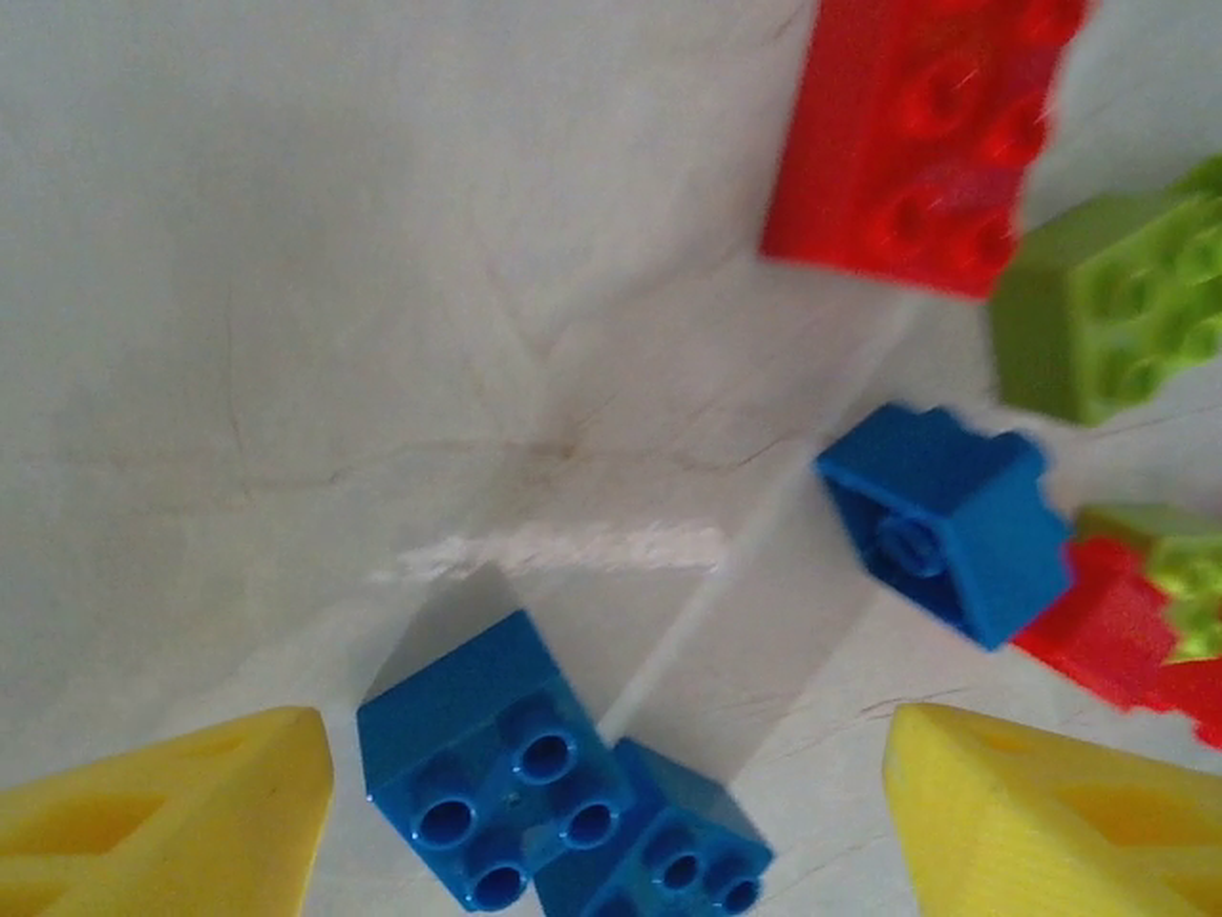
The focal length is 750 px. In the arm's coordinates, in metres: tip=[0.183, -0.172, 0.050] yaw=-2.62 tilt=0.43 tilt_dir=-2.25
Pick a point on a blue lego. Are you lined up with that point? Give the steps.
Blue lego: at (948, 516)
Spot straight below the gripper: (549, 660)
Gap right in the picture ≈ 0.057 m
Gap up in the picture ≈ 0.019 m
Picture right, in the arm's axes = (cos(yaw), sin(yaw)) = (cos(-2.62), sin(-2.62)) = (-0.867, -0.498)
Picture up, in the arm's axes = (-sin(yaw), cos(yaw)) = (0.498, -0.867)
Move = gap right × picture right + gap up × picture up = 0.057 × (-0.867, -0.498) + 0.019 × (0.498, -0.867) = (-0.040, -0.045) m
Target = tip + move = (0.183, -0.172) + (-0.040, -0.045) = (0.143, -0.217) m
Length of the move = √((-0.040)² + (-0.045)²) = 0.060 m
Lined up (within 0.02 m)? 0.060 ≥ 0.02, so no
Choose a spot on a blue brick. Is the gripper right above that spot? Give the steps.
Blue brick: at (684, 854)
Spot straight below the gripper: (549, 660)
Gap right in the picture ≈ 0.020 m
Gap up in the picture ≈ -0.038 m
Picture right, in the arm's axes = (cos(yaw), sin(yaw)) = (cos(-2.62), sin(-2.62)) = (-0.867, -0.498)
Picture up, in the arm's axes = (-sin(yaw), cos(yaw)) = (0.498, -0.867)
Move = gap right × picture right + gap up × picture up = 0.020 × (-0.867, -0.498) + (-0.038) × (0.498, -0.867) = (-0.036, 0.023) m
Target = tip + move = (0.183, -0.172) + (-0.036, 0.023) = (0.147, -0.149) m
Length of the move = √((-0.036)² + 0.023²) = 0.043 m
Lined up (within 0.02 m)? 0.043 ≥ 0.02, so no
